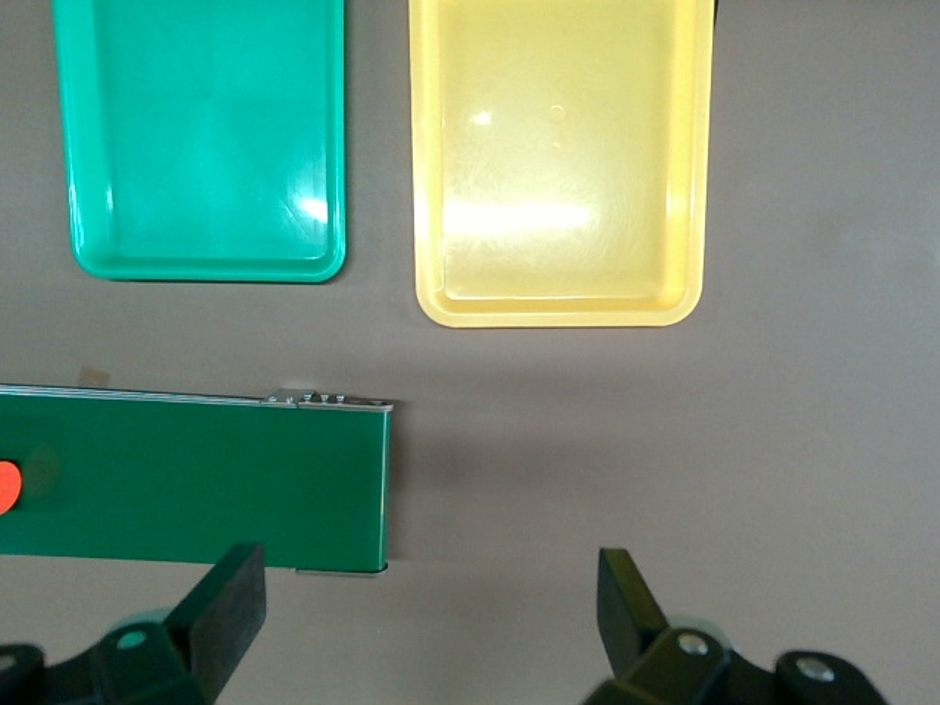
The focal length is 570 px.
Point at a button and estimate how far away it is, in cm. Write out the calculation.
Position in the image: (11, 481)
Endpoints: (11, 461), (11, 507)
Apparent span = 507 - 461 = 46 px
Actual span: about 4.0 cm
Distance = focal length * actual span / apparent span = 570 * 4.0 / 46 = 49.6 cm
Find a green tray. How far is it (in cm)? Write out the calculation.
Position in the image: (203, 103)
Endpoints: (65, 141), (342, 141)
Apparent span = 342 - 65 = 277 px
Actual span: about 25.2 cm
Distance = focal length * actual span / apparent span = 570 * 25.2 / 277 = 51.9 cm
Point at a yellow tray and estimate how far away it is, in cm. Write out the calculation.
Position in the image: (560, 118)
Endpoints: (414, 163), (705, 163)
Apparent span = 705 - 414 = 291 px
Actual span: about 26.4 cm
Distance = focal length * actual span / apparent span = 570 * 26.4 / 291 = 51.7 cm
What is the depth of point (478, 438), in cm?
56.7
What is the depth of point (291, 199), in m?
0.54
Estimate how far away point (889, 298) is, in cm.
55.0
